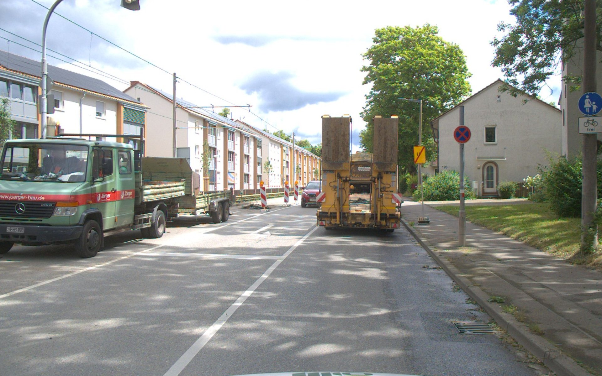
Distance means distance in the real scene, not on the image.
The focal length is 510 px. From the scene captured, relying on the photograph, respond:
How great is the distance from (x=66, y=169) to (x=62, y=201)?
2.18 metres

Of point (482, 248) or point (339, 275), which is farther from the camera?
point (482, 248)

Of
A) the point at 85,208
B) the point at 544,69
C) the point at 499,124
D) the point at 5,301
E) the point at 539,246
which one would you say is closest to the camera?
the point at 5,301

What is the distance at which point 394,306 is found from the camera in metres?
6.57

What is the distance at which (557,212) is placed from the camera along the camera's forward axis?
15446 millimetres

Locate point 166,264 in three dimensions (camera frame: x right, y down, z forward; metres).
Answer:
(-2.67, 1.45, 9.69)

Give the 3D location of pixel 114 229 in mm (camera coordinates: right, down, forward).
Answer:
(-4460, 993, 11817)

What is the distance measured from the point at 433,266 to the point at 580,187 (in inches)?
284

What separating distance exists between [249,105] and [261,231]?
88.7 feet

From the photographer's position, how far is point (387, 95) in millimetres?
51791

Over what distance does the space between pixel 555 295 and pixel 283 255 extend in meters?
5.73

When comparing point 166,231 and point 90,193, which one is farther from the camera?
point 166,231

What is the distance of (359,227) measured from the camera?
1503cm

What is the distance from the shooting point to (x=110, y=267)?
9.19 metres

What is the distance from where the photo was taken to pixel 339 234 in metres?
15.5

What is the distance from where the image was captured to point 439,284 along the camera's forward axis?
317 inches

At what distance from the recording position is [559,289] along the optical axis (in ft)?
22.8

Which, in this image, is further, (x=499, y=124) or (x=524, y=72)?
(x=499, y=124)

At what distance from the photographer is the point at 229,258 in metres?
10.5

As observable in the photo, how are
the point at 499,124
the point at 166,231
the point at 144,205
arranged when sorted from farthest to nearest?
the point at 499,124 > the point at 166,231 > the point at 144,205

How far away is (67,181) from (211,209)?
8755 millimetres

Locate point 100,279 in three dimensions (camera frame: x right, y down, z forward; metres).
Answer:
(-3.27, 1.44, 8.07)

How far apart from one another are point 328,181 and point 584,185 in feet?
24.0
